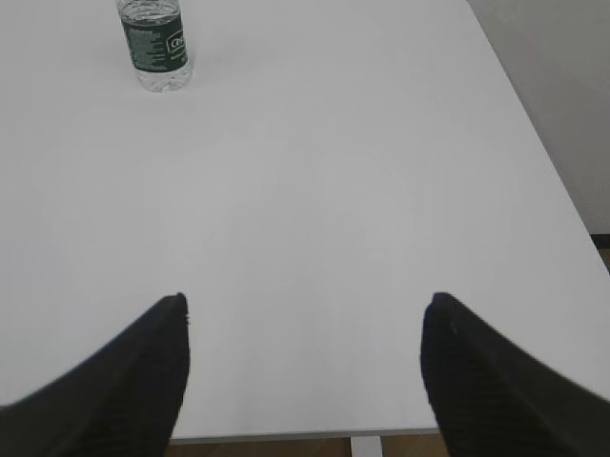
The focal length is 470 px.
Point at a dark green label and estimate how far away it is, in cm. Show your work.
Position in the image: (157, 47)
Endpoints: (130, 48), (184, 40)
Size in the image = √((184 − 130)² + (48 − 40)²) = 55 px
Actual size ≈ 5.7 cm
Distance from the camera = focal length × actual size / size in the image = 470 × 5.7 / 55 = 48.7 cm
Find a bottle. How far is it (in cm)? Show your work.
Position in the image: (151, 21)
Endpoints: (129, 48), (183, 37)
Size in the image = √((183 − 129)² + (48 − 37)²) = 55 px
Actual size ≈ 5.7 cm
Distance from the camera = focal length × actual size / size in the image = 470 × 5.7 / 55 = 48.7 cm
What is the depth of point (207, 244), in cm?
39.3
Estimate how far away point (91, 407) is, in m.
0.071
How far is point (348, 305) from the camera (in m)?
0.359
